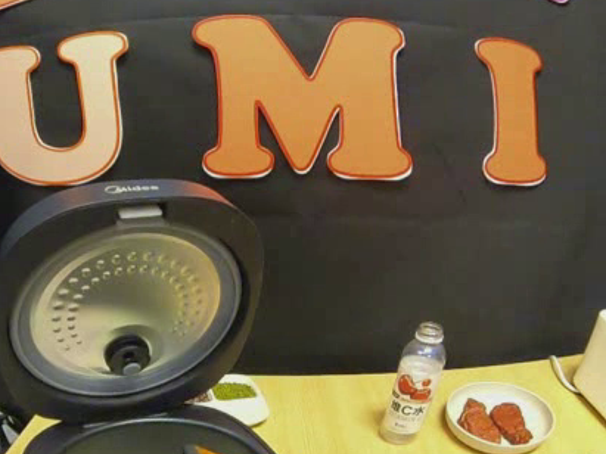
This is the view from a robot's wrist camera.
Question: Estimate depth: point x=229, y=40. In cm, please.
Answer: Somewhere near 73.3 centimeters.

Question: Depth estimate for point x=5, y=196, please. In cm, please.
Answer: 80.9 centimeters from the camera.

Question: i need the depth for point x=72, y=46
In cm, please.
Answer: Estimated at 72.4 centimeters.

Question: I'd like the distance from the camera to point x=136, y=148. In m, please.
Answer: Depth: 0.770 meters.

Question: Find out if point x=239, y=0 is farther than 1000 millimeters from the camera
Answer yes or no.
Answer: no

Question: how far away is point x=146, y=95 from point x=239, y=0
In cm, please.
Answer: Looks like 25.4 centimeters.

